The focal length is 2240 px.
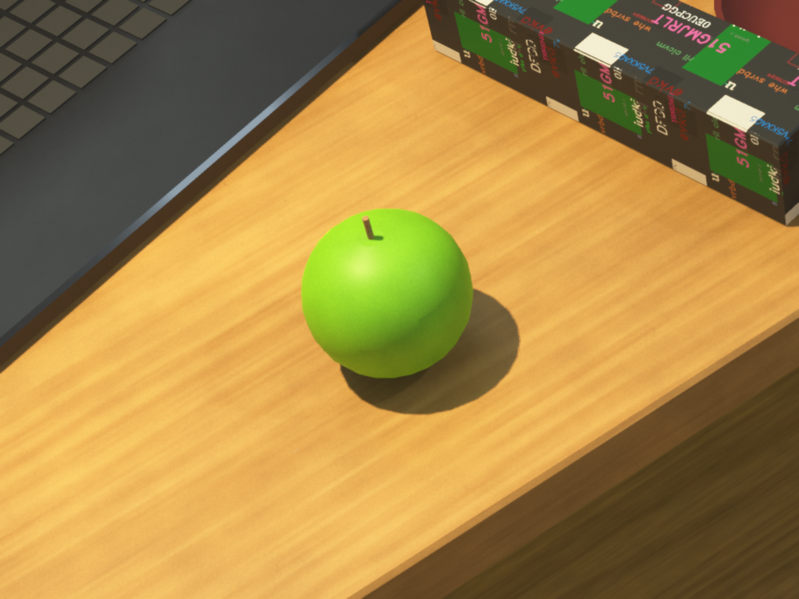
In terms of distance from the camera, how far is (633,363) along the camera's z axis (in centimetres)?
83.6

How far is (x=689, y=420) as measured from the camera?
0.837 meters

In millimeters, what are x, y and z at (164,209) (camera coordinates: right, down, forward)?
(-98, -38, 934)

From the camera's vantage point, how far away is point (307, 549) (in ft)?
2.643

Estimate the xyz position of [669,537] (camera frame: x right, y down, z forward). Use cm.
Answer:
(21.2, 18.7, 175.3)

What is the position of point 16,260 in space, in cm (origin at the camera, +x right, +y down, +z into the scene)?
(-15.8, -1.6, 92.5)

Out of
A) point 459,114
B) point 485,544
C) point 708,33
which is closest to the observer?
point 485,544

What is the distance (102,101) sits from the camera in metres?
0.986

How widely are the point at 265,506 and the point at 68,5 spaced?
321 mm

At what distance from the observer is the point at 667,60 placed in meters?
0.883

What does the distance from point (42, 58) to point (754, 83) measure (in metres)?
0.335

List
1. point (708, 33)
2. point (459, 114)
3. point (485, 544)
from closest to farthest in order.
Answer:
point (485, 544) → point (708, 33) → point (459, 114)

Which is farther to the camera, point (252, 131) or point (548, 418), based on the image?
point (252, 131)

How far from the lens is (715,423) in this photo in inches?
71.73

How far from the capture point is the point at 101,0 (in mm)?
1035

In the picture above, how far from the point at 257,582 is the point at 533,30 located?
0.858 ft

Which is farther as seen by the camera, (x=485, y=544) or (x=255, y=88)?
(x=255, y=88)

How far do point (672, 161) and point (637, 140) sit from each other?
19 millimetres

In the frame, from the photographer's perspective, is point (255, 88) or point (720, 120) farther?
point (255, 88)

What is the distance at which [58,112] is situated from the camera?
0.986 metres

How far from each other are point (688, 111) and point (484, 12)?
11.1 cm

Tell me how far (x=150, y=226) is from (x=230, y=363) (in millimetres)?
87

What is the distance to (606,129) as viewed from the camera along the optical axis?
920mm
